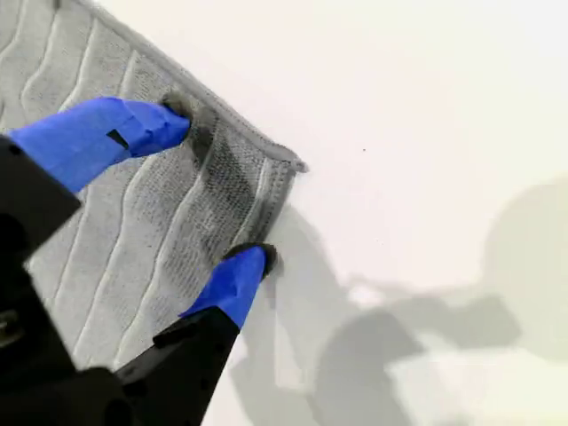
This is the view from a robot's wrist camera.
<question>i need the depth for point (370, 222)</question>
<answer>Approximately 133 millimetres</answer>
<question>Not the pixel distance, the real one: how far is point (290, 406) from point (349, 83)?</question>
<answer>Approximately 124 millimetres</answer>
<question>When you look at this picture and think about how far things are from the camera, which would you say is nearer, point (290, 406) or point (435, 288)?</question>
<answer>Point (435, 288)</answer>
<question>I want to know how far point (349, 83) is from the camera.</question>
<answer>Approximately 130 millimetres</answer>
